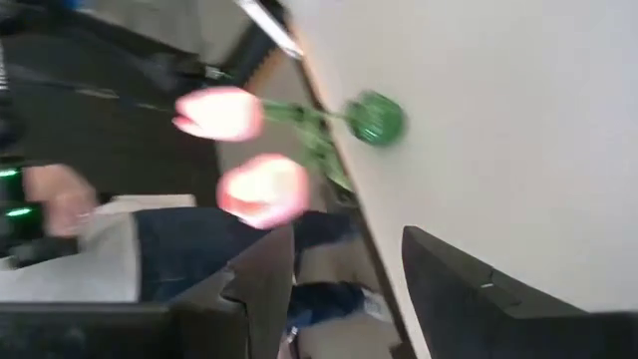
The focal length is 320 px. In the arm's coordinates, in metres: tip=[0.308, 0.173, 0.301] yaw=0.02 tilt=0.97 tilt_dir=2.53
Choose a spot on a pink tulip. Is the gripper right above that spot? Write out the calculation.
Pink tulip: pixel (220, 111)
Where the gripper would land: (571, 232)
Gap right in the image ≈ -0.100 m
Gap up in the image ≈ 0.071 m
Image right, in the arm's axes = (cos(yaw), sin(yaw)) = (cos(0.02), sin(0.02)) = (1.000, 0.020)
Image up, in the arm's axes = (-sin(yaw), cos(yaw)) = (-0.020, 1.000)
Move = gap right × image right + gap up × image up = -0.100 × (1.000, 0.020) + 0.071 × (-0.020, 1.000) = (-0.101, 0.069) m
Target = tip + move = (0.308, 0.173) + (-0.101, 0.069) = (0.207, 0.242) m
Length of the move = √((-0.101)² + 0.069²) = 0.122 m
Lined up (within 0.02 m)? 0.122 ≥ 0.02, so no
